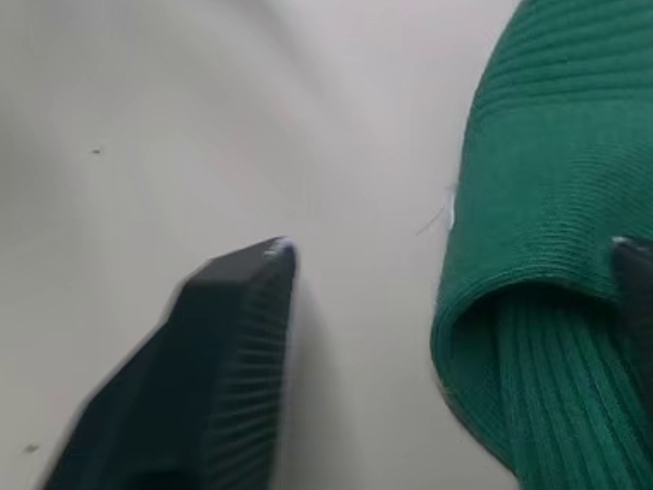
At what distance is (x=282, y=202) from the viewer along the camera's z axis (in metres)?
0.119

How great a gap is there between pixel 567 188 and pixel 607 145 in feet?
0.044

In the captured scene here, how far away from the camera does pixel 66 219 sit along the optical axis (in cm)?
11.6

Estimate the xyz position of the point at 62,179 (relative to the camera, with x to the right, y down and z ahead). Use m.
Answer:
(-0.045, -0.011, 0.120)

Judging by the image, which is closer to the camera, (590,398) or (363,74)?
(590,398)

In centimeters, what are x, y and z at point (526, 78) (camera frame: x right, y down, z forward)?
(3.7, -3.1, 12.0)

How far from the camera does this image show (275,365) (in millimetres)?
89

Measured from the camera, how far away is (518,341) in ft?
0.326

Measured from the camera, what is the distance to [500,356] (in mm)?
100

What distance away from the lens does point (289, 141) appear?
0.127 m

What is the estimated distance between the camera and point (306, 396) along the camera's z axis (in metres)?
0.102

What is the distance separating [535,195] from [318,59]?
0.060 meters

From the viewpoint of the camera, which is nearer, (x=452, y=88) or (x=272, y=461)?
(x=272, y=461)

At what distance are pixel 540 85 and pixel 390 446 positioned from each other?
0.069 meters

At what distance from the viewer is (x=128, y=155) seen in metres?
0.123

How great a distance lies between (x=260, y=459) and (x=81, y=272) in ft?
0.156

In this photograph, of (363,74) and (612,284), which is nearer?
(612,284)

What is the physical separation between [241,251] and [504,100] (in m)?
0.056

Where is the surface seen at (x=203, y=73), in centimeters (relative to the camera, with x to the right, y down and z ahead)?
(-2.4, -3.4, 13.5)

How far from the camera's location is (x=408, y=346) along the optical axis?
4.21 inches

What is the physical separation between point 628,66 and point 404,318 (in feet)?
0.210
